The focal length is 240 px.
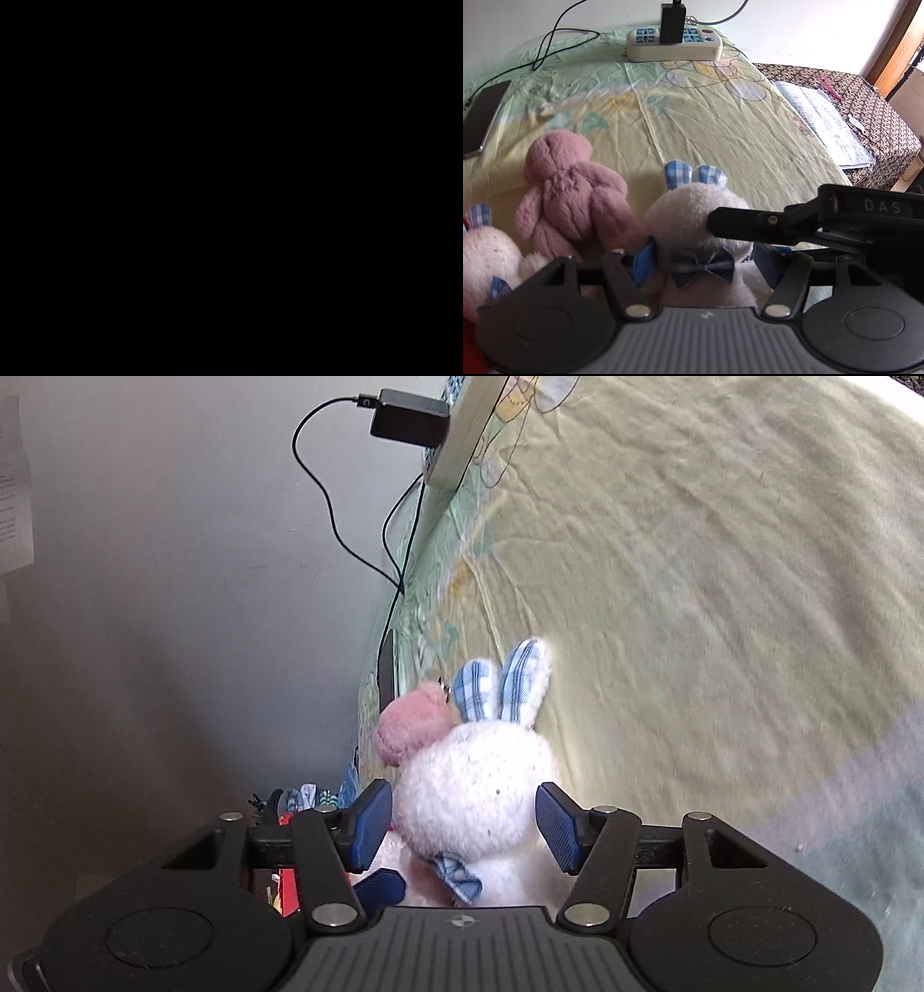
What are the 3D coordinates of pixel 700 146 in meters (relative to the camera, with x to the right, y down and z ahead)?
(0.008, -0.045, 0.261)

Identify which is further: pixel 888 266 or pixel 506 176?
pixel 506 176

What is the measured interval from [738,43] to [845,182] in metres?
0.51

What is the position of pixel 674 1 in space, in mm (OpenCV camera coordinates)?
(-34, -284, 281)

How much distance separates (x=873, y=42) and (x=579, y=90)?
112.8cm

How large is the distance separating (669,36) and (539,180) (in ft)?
0.95

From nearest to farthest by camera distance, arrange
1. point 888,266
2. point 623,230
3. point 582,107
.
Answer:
point 888,266 → point 623,230 → point 582,107

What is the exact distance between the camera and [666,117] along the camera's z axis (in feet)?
0.92

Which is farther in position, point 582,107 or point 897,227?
point 582,107

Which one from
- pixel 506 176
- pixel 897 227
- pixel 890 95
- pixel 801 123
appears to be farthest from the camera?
pixel 890 95

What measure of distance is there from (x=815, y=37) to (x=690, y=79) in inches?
24.14

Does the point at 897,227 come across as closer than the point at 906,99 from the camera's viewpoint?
Yes

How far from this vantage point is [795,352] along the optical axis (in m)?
0.04

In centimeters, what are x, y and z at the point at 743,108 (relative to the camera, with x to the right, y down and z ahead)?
(6.7, -10.8, 31.0)

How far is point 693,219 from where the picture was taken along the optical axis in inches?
5.13

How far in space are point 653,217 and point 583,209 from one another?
0.06m

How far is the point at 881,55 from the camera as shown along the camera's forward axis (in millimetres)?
730

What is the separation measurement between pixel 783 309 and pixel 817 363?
0.075 ft

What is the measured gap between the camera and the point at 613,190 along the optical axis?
0.18 m

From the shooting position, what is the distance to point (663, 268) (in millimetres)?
136

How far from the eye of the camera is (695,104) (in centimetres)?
29.9

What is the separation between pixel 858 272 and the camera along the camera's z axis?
7.3cm

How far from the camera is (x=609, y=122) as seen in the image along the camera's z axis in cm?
26.3
